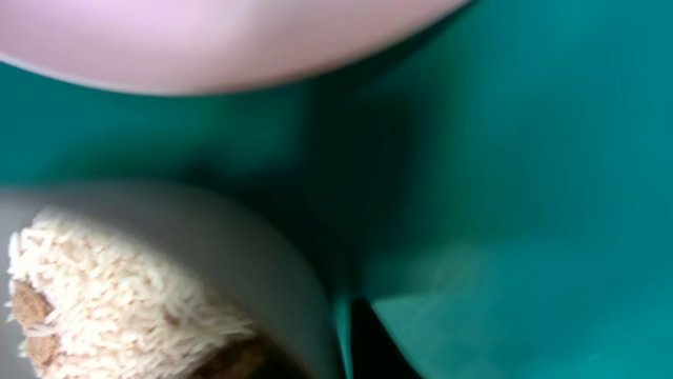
**Question:** Compute the depth of the point at [282, 113] in camera coordinates. Measure in millimeters.
**Answer:** 85 mm

**Question:** Find the depth of the whitish bowl at [247, 279]. Measure in millimeters.
**Answer:** 92 mm

**Question:** Kindly provide the distance between the point at [452, 168] and the whitish bowl at [247, 279]. Measure in millimeters.
**Answer:** 62 mm

**Question:** depth of the point at [554, 250]
Measure in millimeters.
**Answer:** 93 mm

**Question:** What depth would a depth sensor at the camera report for the point at [34, 351] (millimeters)?
**Answer:** 98 mm

**Question:** Judging from the image, how far is the point at [247, 119] from the point at [34, 351] (millimeters)?
**Answer:** 92 mm

**Question:** Let me know the depth of the point at [452, 168]. Measure in millimeters.
**Answer:** 88 mm

**Question:** Length of the straight line joining the point at [282, 113] and the point at [240, 124] (millimeters)?
**Answer:** 11 mm

